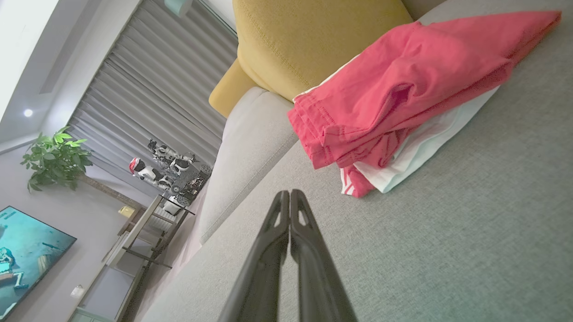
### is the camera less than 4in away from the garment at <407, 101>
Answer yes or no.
No.

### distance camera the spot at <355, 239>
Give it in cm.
That's 19.3cm.

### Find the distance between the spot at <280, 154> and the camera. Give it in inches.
Maybe 26.0in.

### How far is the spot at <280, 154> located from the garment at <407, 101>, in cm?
About 50.3cm apart.

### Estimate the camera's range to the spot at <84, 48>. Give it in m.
It's about 3.082m away.

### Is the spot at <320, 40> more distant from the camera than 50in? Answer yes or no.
No.

